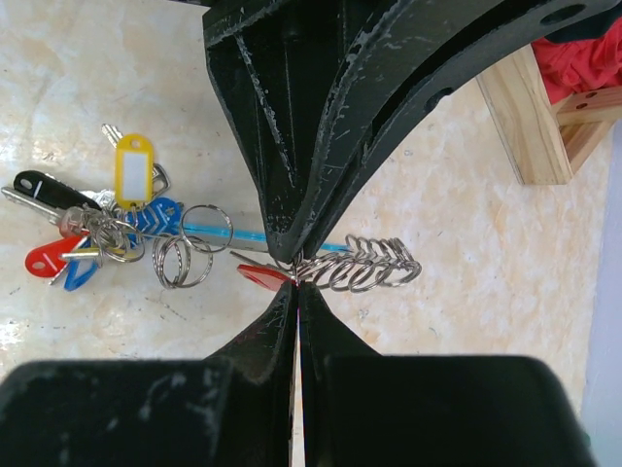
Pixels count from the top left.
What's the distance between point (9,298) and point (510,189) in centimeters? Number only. 46.8
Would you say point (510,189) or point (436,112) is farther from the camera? point (510,189)
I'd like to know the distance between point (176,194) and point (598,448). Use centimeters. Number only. 70.8
